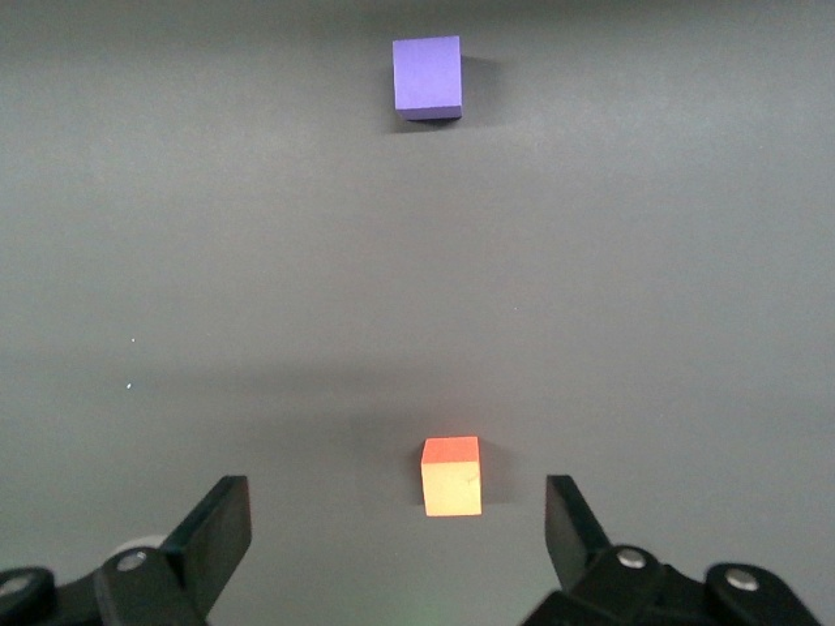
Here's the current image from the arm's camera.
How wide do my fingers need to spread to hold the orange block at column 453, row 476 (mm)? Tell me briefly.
Around 62 millimetres, I'd say.

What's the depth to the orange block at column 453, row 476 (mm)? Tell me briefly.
Close to 534 millimetres.

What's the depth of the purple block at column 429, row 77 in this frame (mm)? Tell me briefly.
Close to 461 millimetres.

